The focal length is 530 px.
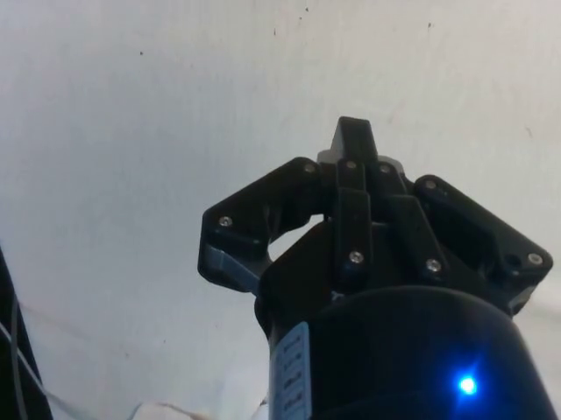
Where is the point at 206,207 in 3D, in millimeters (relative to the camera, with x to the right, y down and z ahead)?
(-79, -12, 558)

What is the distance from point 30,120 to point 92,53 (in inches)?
3.76

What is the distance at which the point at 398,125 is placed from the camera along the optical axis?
19.60 inches

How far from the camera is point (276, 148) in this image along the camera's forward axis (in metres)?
0.514

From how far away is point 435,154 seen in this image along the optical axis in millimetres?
516

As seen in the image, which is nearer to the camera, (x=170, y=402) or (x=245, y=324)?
(x=245, y=324)

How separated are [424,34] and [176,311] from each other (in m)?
0.419

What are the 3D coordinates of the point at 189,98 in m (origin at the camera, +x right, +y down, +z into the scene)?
(-0.084, -0.110, 0.484)

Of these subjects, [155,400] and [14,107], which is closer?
[14,107]

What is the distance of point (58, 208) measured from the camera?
0.561 metres

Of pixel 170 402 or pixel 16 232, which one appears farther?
pixel 170 402

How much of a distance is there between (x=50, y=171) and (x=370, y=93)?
32.0cm

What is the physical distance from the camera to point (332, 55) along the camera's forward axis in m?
0.459

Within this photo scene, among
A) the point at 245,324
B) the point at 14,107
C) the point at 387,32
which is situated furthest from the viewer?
the point at 245,324

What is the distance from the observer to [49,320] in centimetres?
66.5

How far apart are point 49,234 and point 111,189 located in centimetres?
9.9

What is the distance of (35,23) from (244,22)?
17.4 cm

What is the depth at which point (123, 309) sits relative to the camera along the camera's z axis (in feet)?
2.138

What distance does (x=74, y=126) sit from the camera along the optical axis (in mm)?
503

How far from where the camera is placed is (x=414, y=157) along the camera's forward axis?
0.519 m

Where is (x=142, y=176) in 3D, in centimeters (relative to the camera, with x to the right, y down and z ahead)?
(-14.0, -4.3, 53.5)

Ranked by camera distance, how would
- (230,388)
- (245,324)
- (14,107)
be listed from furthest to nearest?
(230,388), (245,324), (14,107)

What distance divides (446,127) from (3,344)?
1.960ft
